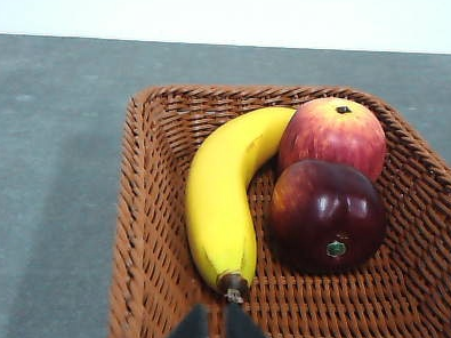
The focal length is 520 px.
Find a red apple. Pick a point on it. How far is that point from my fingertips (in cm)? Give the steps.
Where the fingertips would meet: pixel (220, 319), depth ~ 12.3 cm
Red apple: pixel (336, 130), depth ~ 32.4 cm
Ahead = object depth - fingertip depth = 32.4 - 12.3 = 20.1 cm
Right of the fingertips ~ 7.4 cm
Down from the fingertips ~ -7.0 cm
Total distance = sqrt(ahead**2 + right**2 + down**2) = sqrt(20.1**2 + 7.4**2 + (-7.0)**2) = 22.5 cm
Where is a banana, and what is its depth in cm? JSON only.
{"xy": [222, 234], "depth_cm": 26.5}
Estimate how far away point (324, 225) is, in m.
0.275
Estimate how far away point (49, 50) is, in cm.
63.9
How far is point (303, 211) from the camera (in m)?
0.278
